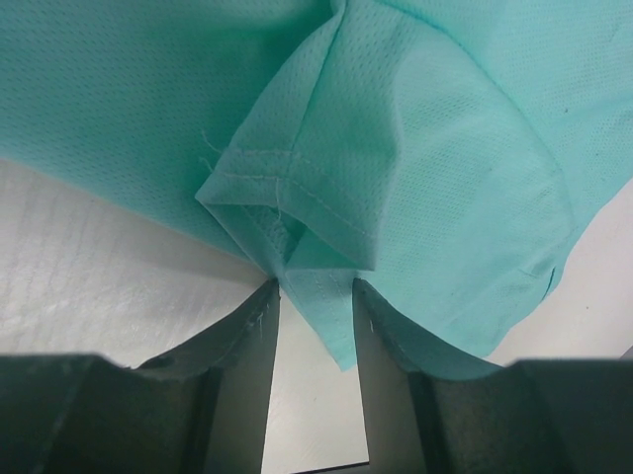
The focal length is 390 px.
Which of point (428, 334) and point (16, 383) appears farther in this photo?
point (428, 334)

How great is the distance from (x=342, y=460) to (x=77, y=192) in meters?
0.258

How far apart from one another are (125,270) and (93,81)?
5.7 cm

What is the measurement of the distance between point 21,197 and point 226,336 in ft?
0.212

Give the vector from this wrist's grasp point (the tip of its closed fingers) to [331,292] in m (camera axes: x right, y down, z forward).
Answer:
(0.007, 0.003, 0.007)

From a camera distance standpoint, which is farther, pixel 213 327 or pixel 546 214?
pixel 546 214

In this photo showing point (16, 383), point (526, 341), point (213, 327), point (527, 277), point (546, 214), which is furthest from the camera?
point (526, 341)

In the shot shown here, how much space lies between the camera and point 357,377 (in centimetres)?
22.0

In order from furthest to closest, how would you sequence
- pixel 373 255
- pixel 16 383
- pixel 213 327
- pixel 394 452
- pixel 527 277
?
1. pixel 527 277
2. pixel 373 255
3. pixel 213 327
4. pixel 394 452
5. pixel 16 383

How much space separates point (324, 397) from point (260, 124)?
0.167 metres

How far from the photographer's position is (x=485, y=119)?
139mm

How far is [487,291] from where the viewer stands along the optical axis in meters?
0.208

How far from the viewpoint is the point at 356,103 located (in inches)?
3.93

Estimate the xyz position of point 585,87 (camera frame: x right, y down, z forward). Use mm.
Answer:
(112, -65, 160)

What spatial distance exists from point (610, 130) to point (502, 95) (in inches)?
3.38

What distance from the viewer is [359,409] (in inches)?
9.54

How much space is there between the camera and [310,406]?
21.6 centimetres

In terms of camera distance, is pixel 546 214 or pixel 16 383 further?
pixel 546 214

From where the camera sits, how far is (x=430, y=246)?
16.3cm

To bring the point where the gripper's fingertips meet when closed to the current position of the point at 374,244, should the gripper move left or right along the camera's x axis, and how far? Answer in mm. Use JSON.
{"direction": "right", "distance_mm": 19}

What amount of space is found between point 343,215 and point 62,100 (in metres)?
0.077

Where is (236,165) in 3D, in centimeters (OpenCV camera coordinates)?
(-2.2, -2.1, 10.7)

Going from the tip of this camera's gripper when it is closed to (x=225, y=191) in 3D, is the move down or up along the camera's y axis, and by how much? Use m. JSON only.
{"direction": "up", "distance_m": 0.032}

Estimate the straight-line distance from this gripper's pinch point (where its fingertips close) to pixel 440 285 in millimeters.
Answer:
70

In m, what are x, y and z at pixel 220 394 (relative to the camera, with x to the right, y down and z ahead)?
(-0.017, 0.026, 0.066)

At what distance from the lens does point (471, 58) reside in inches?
4.92

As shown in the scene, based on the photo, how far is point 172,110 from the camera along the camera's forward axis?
101 millimetres
